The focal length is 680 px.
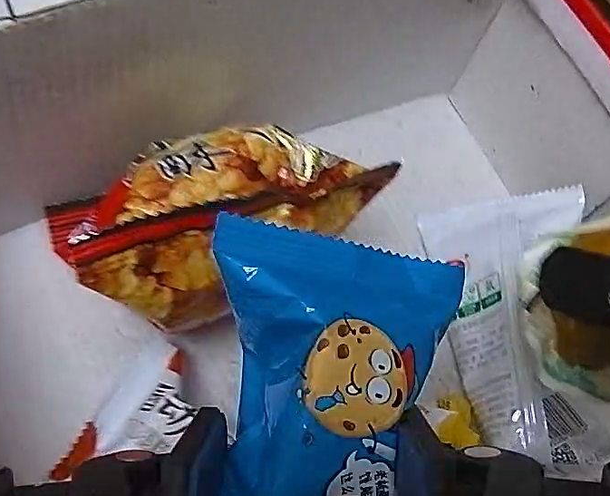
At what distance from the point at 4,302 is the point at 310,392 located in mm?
152

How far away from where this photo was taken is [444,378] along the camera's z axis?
262 millimetres

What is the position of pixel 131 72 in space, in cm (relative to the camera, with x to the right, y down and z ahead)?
(-5.6, -5.7, 20.9)

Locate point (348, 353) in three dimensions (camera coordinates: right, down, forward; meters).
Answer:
(0.009, 0.021, 0.138)

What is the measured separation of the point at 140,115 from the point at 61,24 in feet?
0.191

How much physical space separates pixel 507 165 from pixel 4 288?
0.225 meters

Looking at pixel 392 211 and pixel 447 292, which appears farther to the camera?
pixel 392 211

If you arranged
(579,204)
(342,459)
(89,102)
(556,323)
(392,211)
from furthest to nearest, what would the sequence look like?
1. (392,211)
2. (579,204)
3. (89,102)
4. (556,323)
5. (342,459)

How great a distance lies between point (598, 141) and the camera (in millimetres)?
250

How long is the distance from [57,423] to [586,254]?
0.180 meters

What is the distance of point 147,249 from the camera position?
0.184 metres

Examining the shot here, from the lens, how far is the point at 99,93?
0.687 ft

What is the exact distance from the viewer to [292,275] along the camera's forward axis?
0.140 m

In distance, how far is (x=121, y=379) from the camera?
22.2cm

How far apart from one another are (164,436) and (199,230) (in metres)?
0.064

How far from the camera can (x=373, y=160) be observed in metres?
0.301

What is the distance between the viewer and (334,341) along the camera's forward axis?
13.8cm

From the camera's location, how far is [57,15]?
17.3cm

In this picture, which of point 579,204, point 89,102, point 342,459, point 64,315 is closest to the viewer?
point 342,459

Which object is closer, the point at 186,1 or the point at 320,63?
the point at 186,1

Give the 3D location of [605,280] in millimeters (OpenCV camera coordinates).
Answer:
(75, 8, 159)

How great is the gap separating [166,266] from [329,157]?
0.200ft

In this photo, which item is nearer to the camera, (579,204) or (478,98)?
(579,204)
